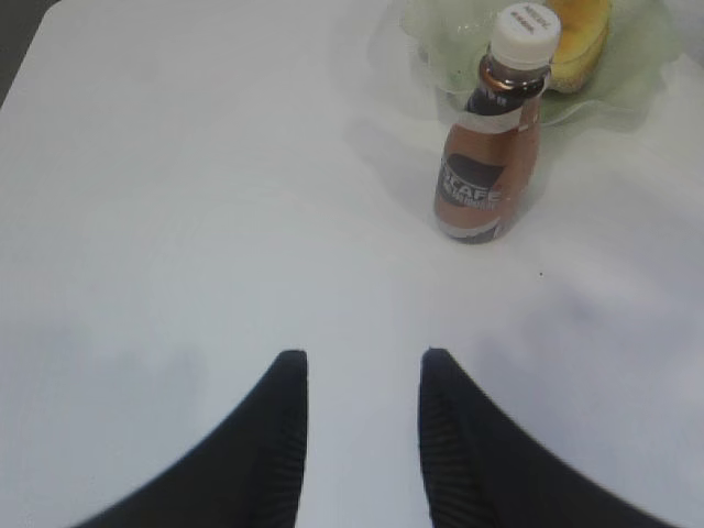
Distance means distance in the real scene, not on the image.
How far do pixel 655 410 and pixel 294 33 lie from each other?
431 millimetres

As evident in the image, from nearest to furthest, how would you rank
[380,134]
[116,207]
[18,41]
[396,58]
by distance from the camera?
[116,207] < [380,134] < [396,58] < [18,41]

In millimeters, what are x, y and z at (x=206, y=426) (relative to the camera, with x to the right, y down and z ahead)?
(-90, 111, 335)

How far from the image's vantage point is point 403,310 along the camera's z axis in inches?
14.56

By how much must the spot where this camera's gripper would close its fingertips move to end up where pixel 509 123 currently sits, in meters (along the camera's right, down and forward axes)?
(0.084, -0.099, 0.179)

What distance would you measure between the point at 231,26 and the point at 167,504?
530mm

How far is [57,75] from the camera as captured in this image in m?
0.50

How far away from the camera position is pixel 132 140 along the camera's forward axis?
0.46 m

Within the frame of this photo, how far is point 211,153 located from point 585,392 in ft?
1.08

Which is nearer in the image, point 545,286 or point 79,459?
point 79,459

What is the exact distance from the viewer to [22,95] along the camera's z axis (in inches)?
19.05

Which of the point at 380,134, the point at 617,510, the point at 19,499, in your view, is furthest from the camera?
the point at 380,134

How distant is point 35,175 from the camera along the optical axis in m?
0.44

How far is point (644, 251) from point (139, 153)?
396 mm

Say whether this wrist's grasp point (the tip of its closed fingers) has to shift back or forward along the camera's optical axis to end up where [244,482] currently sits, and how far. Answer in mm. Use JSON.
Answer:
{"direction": "back", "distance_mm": 50}

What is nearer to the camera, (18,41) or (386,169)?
(386,169)

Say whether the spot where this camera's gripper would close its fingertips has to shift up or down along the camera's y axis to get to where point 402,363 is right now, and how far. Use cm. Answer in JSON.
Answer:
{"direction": "down", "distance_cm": 4.4}

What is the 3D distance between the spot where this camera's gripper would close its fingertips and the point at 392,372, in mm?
234

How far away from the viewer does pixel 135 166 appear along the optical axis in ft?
1.45

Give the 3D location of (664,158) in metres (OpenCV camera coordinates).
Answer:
(0.247, -0.069, 0.431)

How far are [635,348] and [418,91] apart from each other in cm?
26.8

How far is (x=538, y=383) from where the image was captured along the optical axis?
343 millimetres

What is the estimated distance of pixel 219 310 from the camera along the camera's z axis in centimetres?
37.4

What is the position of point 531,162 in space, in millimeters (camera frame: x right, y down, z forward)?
(111, -52, 336)

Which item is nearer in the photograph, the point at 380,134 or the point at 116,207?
the point at 116,207

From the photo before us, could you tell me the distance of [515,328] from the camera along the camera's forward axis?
0.36 m

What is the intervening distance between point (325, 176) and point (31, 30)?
0.41 m
